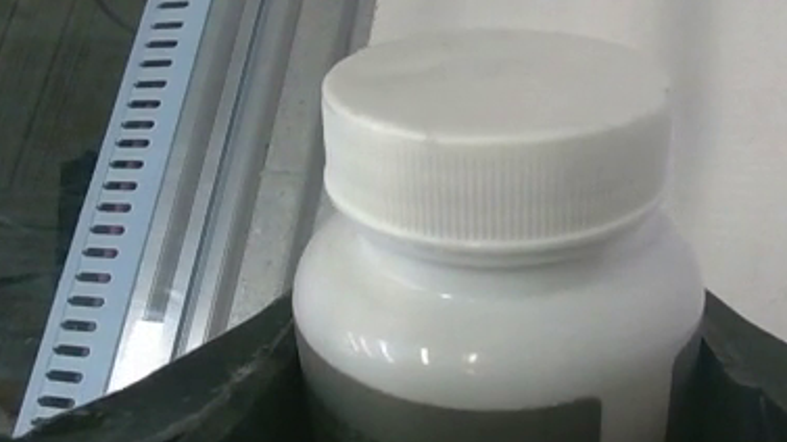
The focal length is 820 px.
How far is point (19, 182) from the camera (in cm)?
115.8
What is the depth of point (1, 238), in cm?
113.2
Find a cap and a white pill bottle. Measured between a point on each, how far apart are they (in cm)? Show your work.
Cap: at (472, 140), depth ≈ 7.4 cm
White pill bottle: at (499, 286), depth ≈ 8.1 cm
Offset in the image plane ≈ 1.4 cm
Depth offset = 8.1 − 7.4 = 0.7 cm
Total distance = √(offset in the image plane² + depth offset²) = √(1.4² + 0.7²) = 1.6 cm
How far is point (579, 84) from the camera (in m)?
0.088
